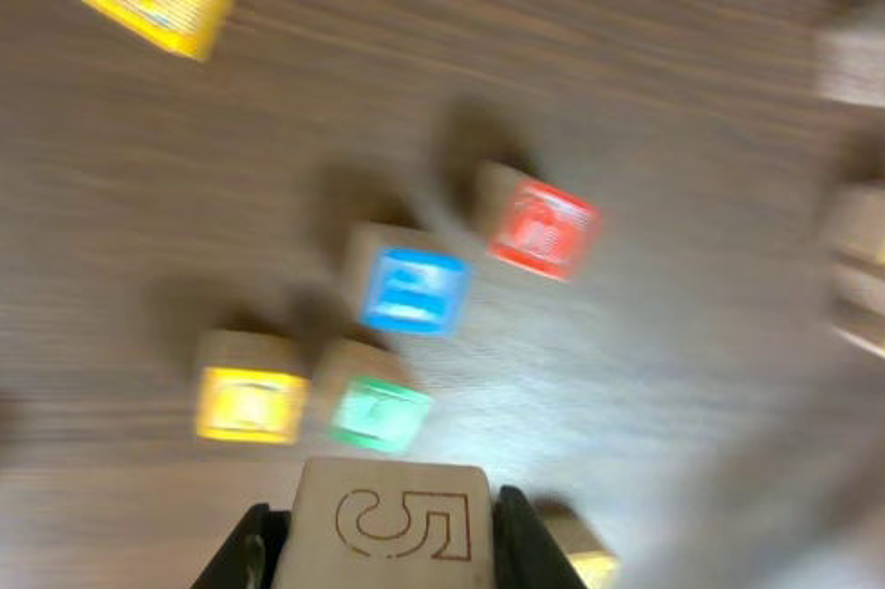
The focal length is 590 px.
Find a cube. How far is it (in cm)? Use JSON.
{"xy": [383, 579], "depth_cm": 7.7}
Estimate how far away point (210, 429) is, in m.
0.214
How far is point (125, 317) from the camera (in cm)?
21.7
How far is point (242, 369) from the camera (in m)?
0.208
